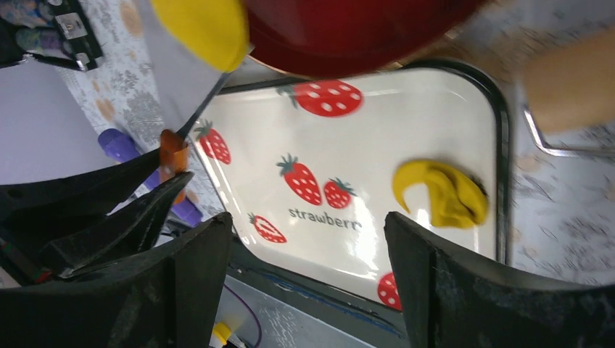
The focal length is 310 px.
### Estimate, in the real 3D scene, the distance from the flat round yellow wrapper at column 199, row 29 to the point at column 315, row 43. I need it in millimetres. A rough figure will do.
106

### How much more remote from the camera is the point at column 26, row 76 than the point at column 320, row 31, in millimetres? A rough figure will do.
411

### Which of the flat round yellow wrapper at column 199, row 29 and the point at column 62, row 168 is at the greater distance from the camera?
point at column 62, row 168

